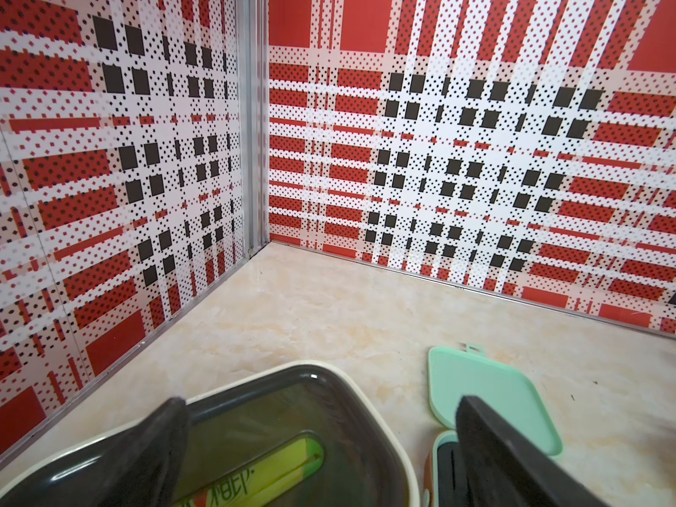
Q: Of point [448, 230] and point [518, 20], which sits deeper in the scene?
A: Point [448, 230] sits farther back.
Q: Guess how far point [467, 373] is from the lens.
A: About 30.7 centimeters.
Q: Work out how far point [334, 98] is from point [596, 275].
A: My estimate is 48.9 centimeters.
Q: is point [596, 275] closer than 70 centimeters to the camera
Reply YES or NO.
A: YES.
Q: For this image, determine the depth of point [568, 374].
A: Approximately 33.4 centimeters.
